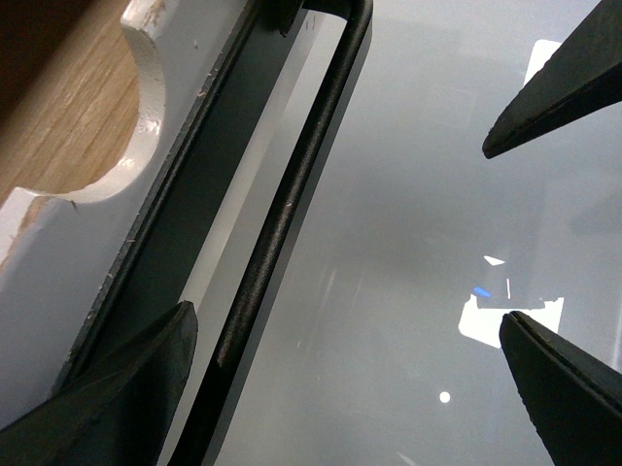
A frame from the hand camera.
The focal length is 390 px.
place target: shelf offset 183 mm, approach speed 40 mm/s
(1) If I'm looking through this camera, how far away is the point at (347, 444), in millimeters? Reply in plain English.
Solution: 228 mm.
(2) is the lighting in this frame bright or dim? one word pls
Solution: Dim
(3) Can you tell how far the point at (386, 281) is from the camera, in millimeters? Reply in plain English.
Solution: I'd estimate 259 mm.
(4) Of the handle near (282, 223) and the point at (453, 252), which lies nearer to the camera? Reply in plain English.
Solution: The handle near (282, 223) is in front.
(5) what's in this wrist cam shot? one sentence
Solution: A close-up of a long black bar running diagonally over a glossy grey-white surface, with a white-painted panel with a curved cutout and bare wood at the upper left, and dark gripper fingers at the edges.
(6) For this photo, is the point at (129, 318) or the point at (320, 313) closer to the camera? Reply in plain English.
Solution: That's the point at (129, 318).
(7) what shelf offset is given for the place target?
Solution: 183 mm
